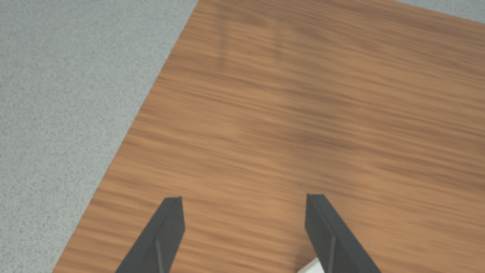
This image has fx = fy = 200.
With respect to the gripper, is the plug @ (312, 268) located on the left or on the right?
Right

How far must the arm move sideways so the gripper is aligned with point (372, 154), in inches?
7.3 inches right

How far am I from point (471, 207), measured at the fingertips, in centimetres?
Approx. 34.9 centimetres

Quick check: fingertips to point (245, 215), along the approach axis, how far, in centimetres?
Approx. 10.3 centimetres

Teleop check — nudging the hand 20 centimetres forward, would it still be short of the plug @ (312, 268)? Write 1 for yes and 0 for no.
0

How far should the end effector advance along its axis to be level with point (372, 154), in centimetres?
Approx. 17.3 centimetres

